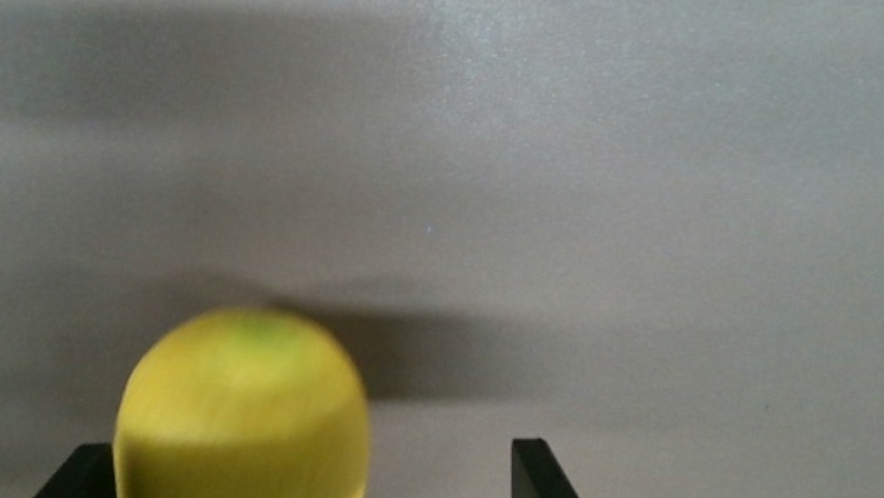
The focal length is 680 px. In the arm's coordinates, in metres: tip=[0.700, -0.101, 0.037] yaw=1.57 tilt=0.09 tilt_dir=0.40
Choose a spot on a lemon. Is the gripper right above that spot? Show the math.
Lemon: at (241, 450)
Where the gripper would land: (314, 450)
Gap right in the image ~ -0.014 m
Gap up in the image ~ 0.015 m
Image right, in the arm's axes = (cos(yaw), sin(yaw)) = (cos(1.57), sin(1.57)) = (0.001, 1.000)
Image up, in the arm's axes = (-sin(yaw), cos(yaw)) = (-1.000, 0.001)
Move = gap right * image right + gap up * image up = -0.014 * (0.001, 1.000) + 0.015 * (-1.000, 0.001) = (-0.015, -0.014) m
Target = tip + move = (0.700, -0.101) + (-0.015, -0.014) = (0.685, -0.115) m
Distance to move = sqrt((-0.015)**2 + (-0.014)**2) = 0.021 m
Lined up (within 0.02 m)? 0.021 >= 0.02, so no
